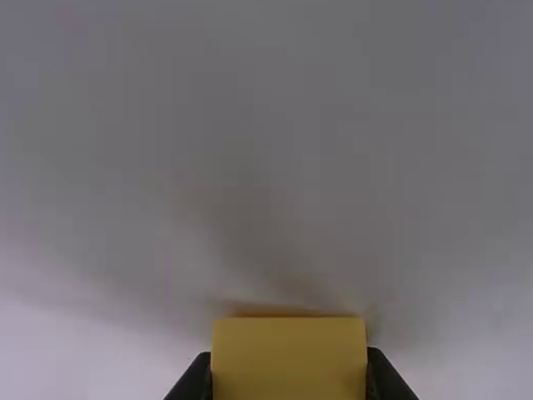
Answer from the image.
**how far to the loose light yellow block seen at <289, 376> from the fingertips
In cm, please.**
About 1.4cm.

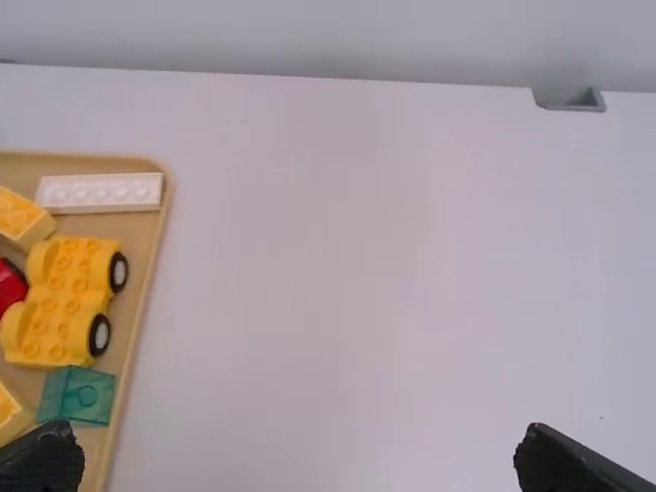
**how far to the translucent teal brick seen at <78, 397> from the fingertips
In cm, please.**
About 22.4cm.

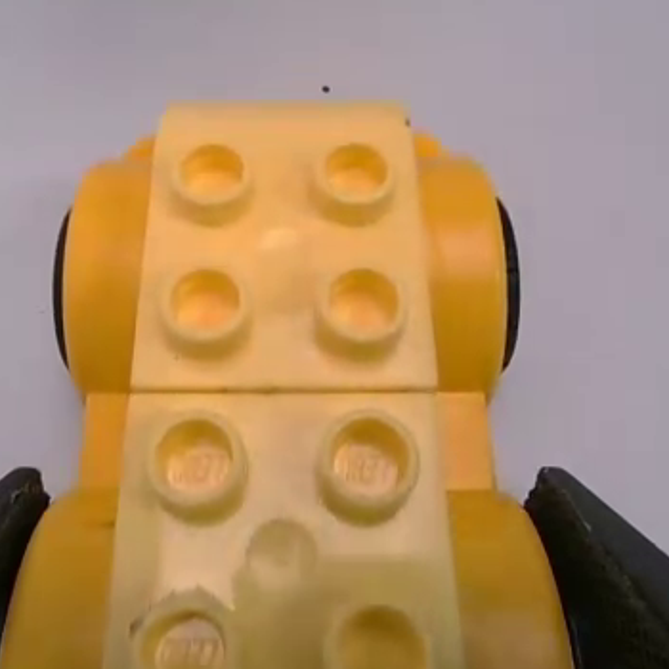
**how far to the yellow block car seen at <287, 421> from the fingertips
In cm, please.**
About 2.7cm.

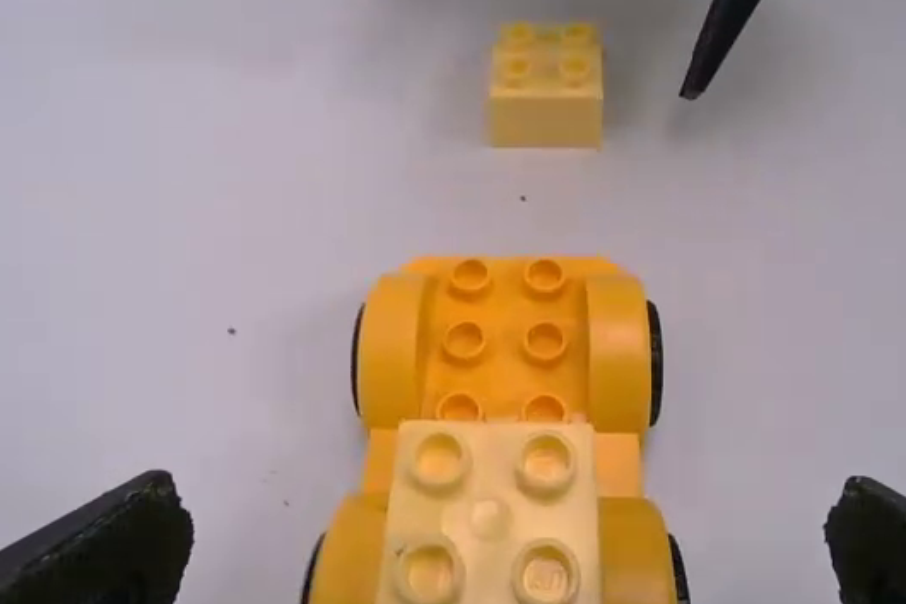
**how far to the matching block seen at <488, 539> from the fingertips
In cm, please.**
About 0.6cm.

